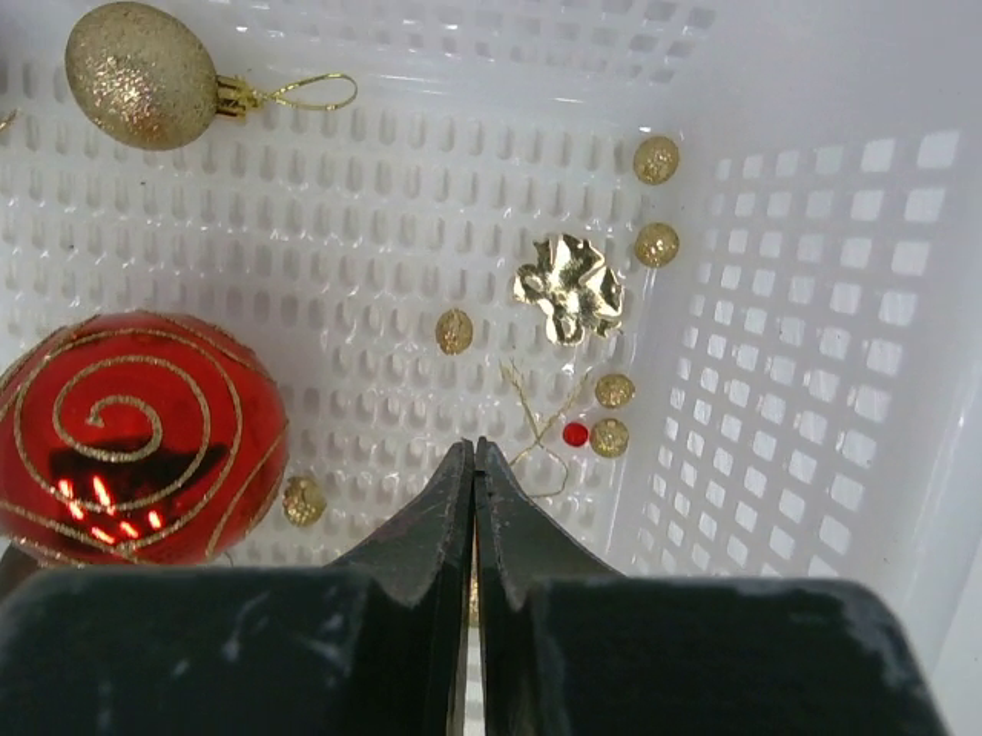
To fit around the gold glitter bauble seen at (655,157), the fingers should spread 0.014 m.
Straight-line distance, the gold glitter bauble seen at (655,157) to the red bauble seen at (144,422): 0.165 m.
In this photo, of the red bauble seen at (144,422) and the gold glitter bauble seen at (655,157), the more distant one is the gold glitter bauble.
